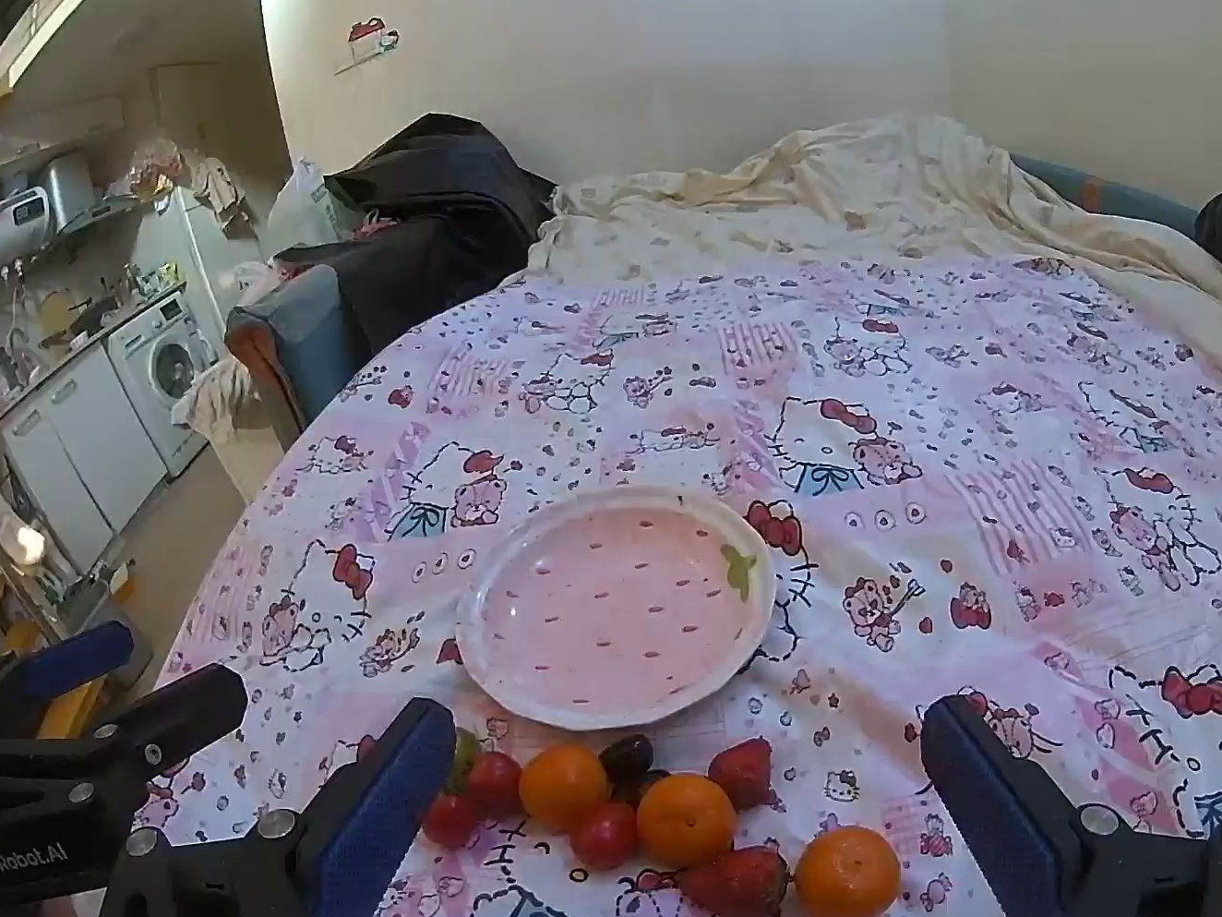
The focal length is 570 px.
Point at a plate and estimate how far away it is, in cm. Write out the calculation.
Position in the image: (622, 603)
Edges: (462, 657), (769, 561)
Apparent span = √((769 − 462)² + (657 − 561)²) = 322 px
True span ≈ 19.4 cm
Depth = focal length × true span ÷ apparent span = 570 × 19.4 ÷ 322 = 34.3 cm
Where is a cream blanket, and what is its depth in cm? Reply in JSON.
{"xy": [868, 190], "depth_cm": 115.0}
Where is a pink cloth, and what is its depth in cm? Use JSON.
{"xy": [1007, 495], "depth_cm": 35.7}
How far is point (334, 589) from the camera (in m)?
0.376
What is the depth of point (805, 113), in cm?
126.4
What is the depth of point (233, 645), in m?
0.342
